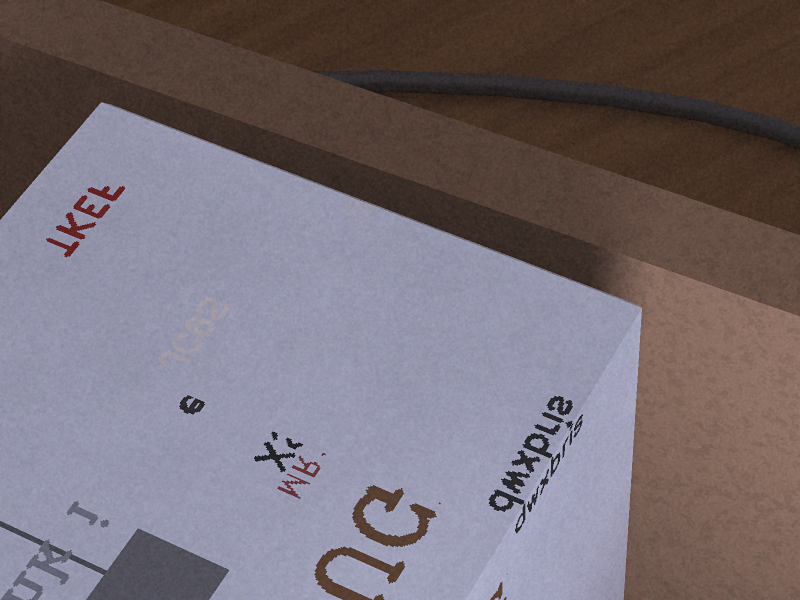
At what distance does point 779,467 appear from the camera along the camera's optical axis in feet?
0.873

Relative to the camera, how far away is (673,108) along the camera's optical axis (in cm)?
52.7

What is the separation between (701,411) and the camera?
0.266 metres

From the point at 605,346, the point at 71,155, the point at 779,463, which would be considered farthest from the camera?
the point at 779,463

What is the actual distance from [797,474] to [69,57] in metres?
0.107

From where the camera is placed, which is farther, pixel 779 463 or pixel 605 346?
pixel 779 463

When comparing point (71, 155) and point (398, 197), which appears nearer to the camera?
point (71, 155)

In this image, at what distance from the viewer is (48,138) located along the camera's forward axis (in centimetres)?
29.6

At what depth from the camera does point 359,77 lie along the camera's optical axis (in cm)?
53.6

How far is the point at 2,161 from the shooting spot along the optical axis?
0.304 meters

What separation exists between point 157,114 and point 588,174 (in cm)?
5.7

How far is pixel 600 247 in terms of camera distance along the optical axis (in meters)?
0.256

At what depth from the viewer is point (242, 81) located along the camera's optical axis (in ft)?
0.915

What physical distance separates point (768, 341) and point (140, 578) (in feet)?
0.274

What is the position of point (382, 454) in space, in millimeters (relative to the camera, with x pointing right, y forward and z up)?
(-2, 216, -15)

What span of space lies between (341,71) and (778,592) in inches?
11.00

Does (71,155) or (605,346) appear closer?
(605,346)

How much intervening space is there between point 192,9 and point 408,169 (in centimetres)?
30.9

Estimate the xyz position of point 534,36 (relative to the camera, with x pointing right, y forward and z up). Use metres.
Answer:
(0.034, 0.554, 0.067)

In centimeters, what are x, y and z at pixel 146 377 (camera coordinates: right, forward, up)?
(-2.6, 22.4, -0.8)

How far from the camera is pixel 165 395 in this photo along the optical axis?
8.76 inches

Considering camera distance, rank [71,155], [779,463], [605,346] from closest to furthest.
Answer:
[605,346]
[71,155]
[779,463]

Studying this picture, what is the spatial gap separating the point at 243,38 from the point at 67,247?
326 millimetres
